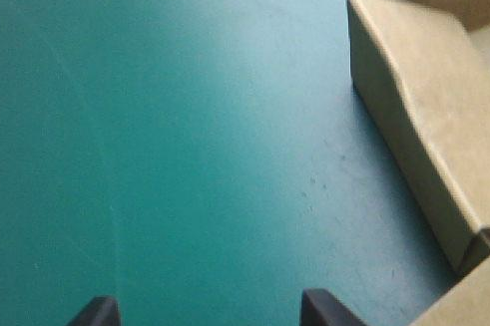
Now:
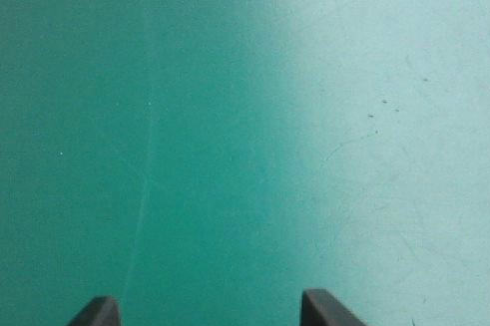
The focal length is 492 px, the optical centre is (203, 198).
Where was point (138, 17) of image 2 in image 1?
[91, 131]
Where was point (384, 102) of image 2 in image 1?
[313, 180]
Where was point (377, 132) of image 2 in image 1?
[312, 207]
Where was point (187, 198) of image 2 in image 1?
[162, 291]
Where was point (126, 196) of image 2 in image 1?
hidden
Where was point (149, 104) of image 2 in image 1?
[114, 209]
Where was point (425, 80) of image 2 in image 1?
[343, 157]
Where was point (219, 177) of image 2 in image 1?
[186, 268]
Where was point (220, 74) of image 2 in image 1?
[171, 173]
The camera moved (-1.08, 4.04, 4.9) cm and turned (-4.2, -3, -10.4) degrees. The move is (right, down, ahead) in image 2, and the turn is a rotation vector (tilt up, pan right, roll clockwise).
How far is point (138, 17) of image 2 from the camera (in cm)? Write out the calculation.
Same point in image 1: (91, 131)
Lens distortion: small
Corrected for the turn = (91, 131) rotated by (4.2, 3, 10.4) degrees = (133, 78)
Shift in y = 78 − 17 = 61 px
Pixels from centre = 78 − 198 = -120 px
Depth = (focal length × move down − pixels from centre × move ahead) / shift = (492 × 4.04 − (-120) × 4.9) / 61 = (1987.68 − (-588)) / 61 = 2575.68 / 61 = 42.2 cm
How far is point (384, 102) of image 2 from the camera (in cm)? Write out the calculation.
Same point in image 1: (313, 180)
Lens distortion: small
Corrected for the turn = (313, 180) rotated by (4.2, 3, 10.4) degrees = (346, 166)
Shift in y = 166 − 102 = 64 px
Pixels from centre = 166 − 198 = -32 px
Depth = (focal length × move down − pixels from centre × move ahead) / shift = (492 × 4.04 − (-32) × 4.9) / 64 = (1987.68 − (-156.8)) / 64 = 2144.48 / 64 = 33.5 cm
